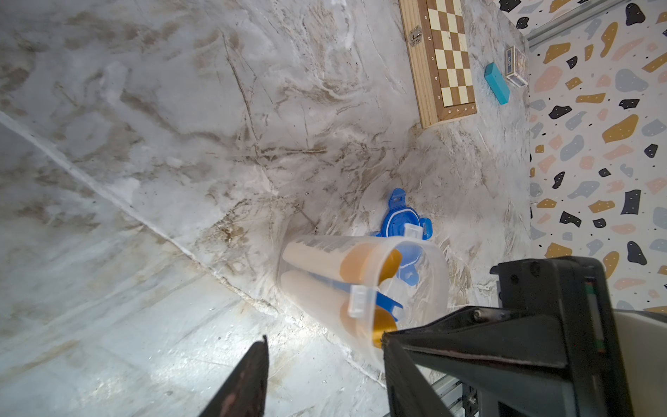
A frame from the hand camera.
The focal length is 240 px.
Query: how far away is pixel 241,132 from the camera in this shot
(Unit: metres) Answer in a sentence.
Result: From the lens, pixel 241,132 is about 0.225 m away.
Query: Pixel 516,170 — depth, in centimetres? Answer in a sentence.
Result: The camera sees pixel 516,170 at a depth of 60.7 cm.
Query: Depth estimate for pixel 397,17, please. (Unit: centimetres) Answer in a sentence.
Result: Relative to the camera, pixel 397,17 sits at a depth of 36.1 cm.
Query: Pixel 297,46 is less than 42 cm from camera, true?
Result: yes
